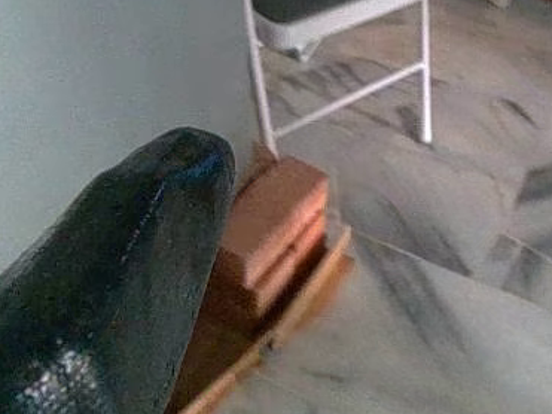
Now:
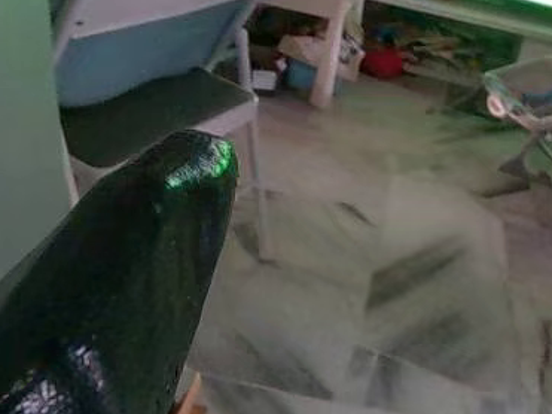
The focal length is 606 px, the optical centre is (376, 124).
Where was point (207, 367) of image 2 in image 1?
[359, 225]
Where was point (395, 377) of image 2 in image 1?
[535, 269]
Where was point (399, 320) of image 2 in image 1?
[548, 219]
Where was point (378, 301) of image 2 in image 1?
[530, 197]
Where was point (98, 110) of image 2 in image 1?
out of view
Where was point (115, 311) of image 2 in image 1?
on the gripper
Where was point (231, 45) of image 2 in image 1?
out of view
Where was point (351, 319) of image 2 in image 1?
[500, 209]
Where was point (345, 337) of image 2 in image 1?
[491, 224]
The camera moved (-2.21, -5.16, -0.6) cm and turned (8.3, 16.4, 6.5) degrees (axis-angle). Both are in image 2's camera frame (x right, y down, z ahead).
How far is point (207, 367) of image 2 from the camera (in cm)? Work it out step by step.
Match in image 1: (359, 225)
Lens distortion: small
Without the rotation = (359, 225) rotated by (-8.3, -16.4, -6.5) degrees = (193, 338)
Parallax in y = 338 − 367 = -29 px
Pixels from centre = 338 − 124 = 214 px
Depth = (focal length × move down − pixels from centre × move ahead) ÷ parallax = (606 × (-5.16) − 214 × (-0.6)) ÷ (-29) = (-3126.96 − (-128.4)) ÷ (-29) = -2998.56 ÷ (-29) = 103.4 cm
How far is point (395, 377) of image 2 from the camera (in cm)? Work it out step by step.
Match in image 1: (535, 269)
Lens distortion: small
Without the rotation = (535, 269) rotated by (-8.3, -16.4, -6.5) degrees = (381, 349)
Parallax in y = 349 − 377 = -28 px
Pixels from centre = 349 − 124 = 225 px
Depth = (focal length × move down − pixels from centre × move ahead) ÷ parallax = (606 × (-5.16) − 225 × (-0.6)) ÷ (-28) = (-3126.96 − (-135)) ÷ (-28) = -2991.96 ÷ (-28) = 106.9 cm
